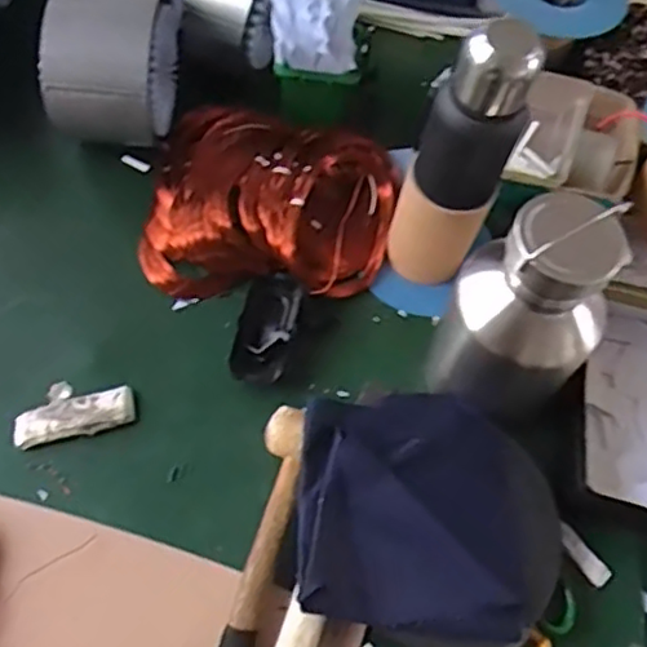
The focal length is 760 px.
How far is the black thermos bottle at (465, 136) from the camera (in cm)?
66.0
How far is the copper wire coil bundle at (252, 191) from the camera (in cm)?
80.0
